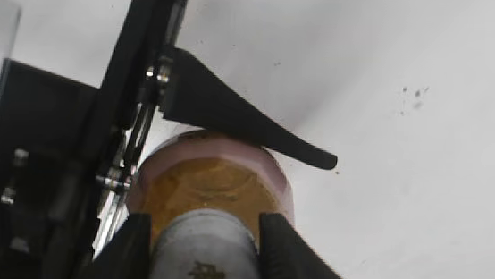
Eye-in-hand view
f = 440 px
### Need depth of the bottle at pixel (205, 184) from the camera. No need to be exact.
6 in or so.

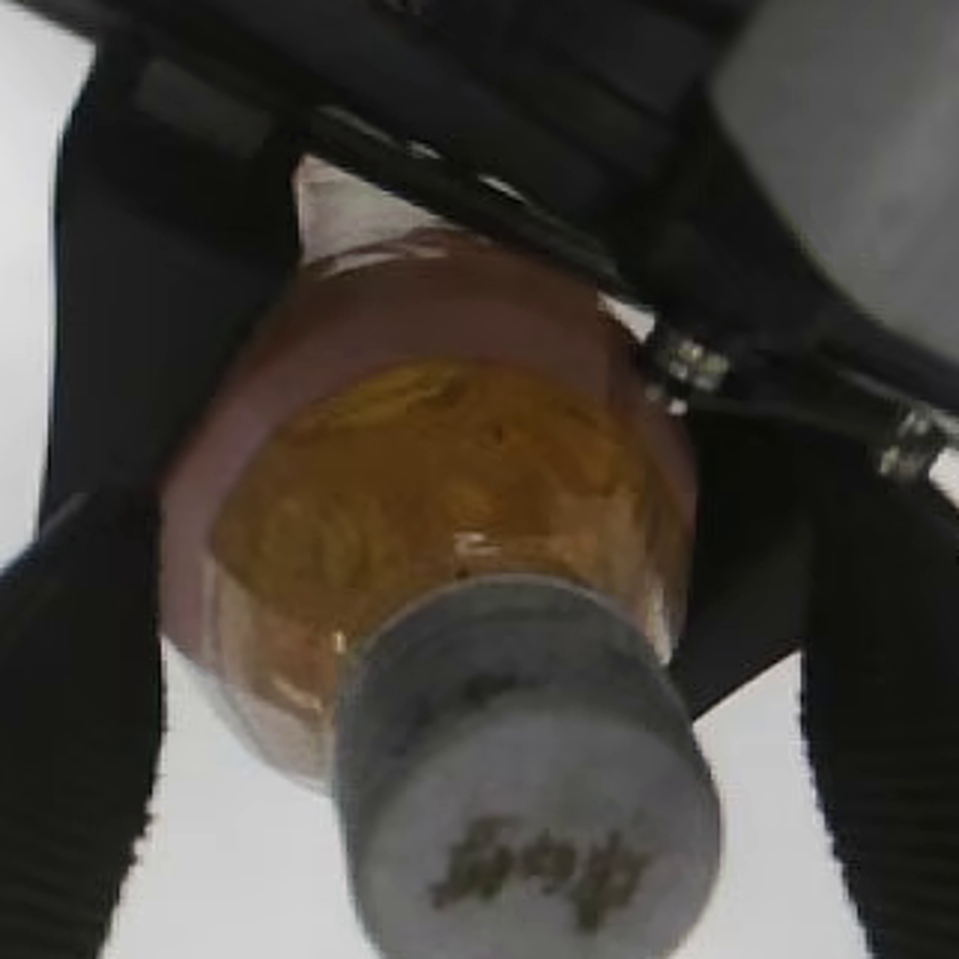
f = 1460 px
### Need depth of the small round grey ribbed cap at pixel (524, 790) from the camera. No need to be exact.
4 in or so.

